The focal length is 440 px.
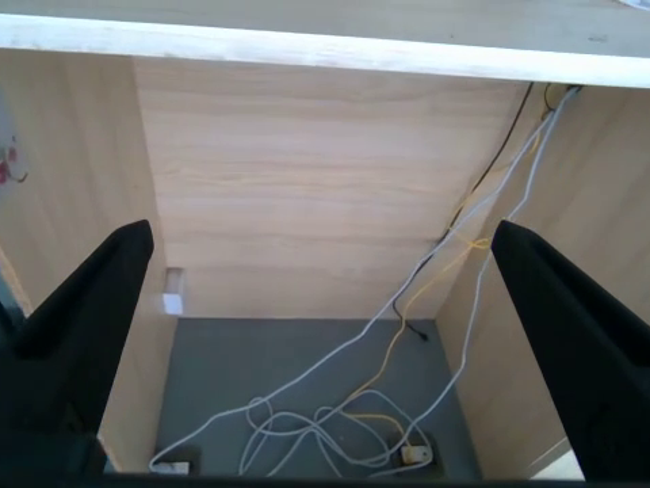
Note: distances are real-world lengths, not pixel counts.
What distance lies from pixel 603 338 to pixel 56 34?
0.996 ft

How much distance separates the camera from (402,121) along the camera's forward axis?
833 millimetres

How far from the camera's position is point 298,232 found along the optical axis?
3.268ft

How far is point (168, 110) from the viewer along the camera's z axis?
751 mm

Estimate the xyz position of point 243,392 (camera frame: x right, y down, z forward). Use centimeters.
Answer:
(-19.9, 35.8, 105.5)

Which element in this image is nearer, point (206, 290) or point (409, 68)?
point (409, 68)

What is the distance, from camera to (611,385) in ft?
0.286

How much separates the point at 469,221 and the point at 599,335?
962 millimetres

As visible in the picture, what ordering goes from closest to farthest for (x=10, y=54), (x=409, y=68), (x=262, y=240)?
(x=409, y=68) < (x=10, y=54) < (x=262, y=240)

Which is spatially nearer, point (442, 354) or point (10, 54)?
point (10, 54)

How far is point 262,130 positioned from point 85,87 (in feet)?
1.108

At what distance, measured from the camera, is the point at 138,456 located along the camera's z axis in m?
0.832

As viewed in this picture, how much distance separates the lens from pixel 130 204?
2.305 feet

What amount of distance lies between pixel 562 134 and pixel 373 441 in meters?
0.750

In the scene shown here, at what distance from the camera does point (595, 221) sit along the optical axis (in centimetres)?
73.9

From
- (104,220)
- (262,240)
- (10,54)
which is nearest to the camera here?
(10,54)

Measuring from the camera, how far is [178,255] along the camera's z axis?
99.9cm

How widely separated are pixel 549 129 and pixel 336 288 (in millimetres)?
584

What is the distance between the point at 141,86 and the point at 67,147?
0.288 m

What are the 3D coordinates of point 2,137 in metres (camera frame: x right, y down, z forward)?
(-0.274, -0.090, 0.360)

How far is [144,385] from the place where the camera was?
858 mm

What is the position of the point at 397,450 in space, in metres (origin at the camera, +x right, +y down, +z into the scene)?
(0.164, 0.476, 1.032)

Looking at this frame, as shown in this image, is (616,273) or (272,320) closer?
(616,273)
